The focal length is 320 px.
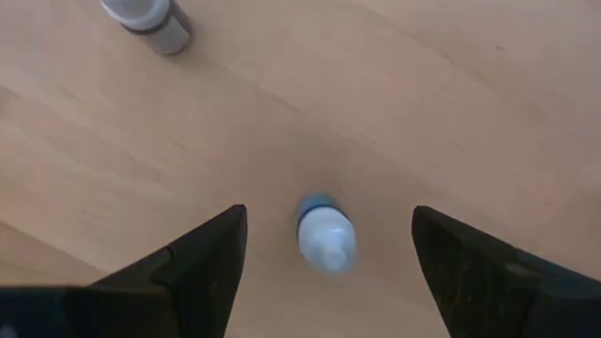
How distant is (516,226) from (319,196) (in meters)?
0.083

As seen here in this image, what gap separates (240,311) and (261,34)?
11.0cm

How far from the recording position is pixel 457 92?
12.7cm

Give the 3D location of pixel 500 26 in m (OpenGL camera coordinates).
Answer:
(0.079, 0.057, -0.126)

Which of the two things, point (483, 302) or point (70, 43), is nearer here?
point (483, 302)

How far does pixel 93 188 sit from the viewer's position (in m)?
0.125

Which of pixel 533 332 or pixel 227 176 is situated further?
pixel 227 176

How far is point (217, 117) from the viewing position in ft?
0.411

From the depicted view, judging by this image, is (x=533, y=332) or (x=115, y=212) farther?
(x=115, y=212)

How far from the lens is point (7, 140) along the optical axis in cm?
12.3

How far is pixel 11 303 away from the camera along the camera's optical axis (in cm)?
3.4

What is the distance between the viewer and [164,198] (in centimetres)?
12.6

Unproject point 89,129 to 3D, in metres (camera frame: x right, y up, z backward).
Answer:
(-0.082, 0.015, -0.124)

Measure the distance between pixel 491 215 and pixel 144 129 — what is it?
143 mm

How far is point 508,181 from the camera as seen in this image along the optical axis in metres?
0.130

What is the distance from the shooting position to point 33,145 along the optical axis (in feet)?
0.406

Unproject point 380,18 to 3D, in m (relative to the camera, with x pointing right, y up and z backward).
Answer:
(0.031, 0.059, -0.125)

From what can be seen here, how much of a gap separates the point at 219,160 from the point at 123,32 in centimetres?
6.1

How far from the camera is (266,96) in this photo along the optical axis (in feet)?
0.411

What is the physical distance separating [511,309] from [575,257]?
0.328 ft

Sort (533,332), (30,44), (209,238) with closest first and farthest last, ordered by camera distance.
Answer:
1. (533,332)
2. (209,238)
3. (30,44)

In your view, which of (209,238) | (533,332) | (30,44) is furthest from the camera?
(30,44)

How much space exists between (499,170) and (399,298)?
0.218ft
